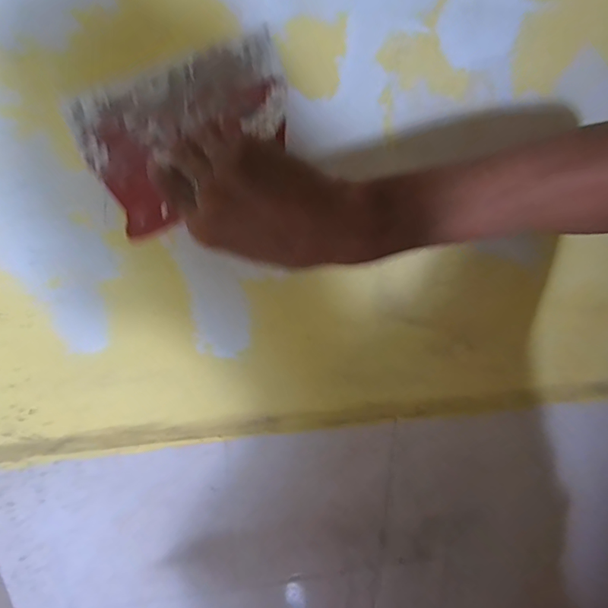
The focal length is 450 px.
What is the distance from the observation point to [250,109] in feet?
1.157

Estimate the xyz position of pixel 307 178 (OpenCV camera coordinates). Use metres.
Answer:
(0.002, -0.076, 0.274)

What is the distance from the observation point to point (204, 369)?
1.548 ft

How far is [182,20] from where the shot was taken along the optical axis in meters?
0.349

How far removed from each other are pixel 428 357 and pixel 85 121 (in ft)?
1.343

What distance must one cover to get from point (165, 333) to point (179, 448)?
14.1 cm

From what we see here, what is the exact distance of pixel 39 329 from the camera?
0.423 m

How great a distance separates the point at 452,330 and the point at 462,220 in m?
0.256

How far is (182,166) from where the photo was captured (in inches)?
13.46

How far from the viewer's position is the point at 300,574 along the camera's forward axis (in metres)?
0.620

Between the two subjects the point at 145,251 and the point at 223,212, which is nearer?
the point at 223,212

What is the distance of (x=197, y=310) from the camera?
445 mm

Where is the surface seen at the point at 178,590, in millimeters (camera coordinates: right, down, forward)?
(-163, 371, 585)

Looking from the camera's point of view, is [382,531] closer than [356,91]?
No

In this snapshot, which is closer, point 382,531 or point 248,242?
point 248,242

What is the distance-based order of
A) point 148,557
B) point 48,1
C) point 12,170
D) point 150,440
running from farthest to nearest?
point 148,557
point 150,440
point 12,170
point 48,1

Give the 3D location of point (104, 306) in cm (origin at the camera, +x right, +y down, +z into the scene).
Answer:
(-18.7, 0.2, 42.3)

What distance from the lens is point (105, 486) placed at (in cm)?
50.1

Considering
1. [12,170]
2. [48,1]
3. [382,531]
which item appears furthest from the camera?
[382,531]

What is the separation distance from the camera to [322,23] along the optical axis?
1.216 feet

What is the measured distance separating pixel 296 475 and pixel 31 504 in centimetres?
29.4

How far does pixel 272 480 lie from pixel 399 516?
191mm

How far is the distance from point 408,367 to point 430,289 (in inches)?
3.66
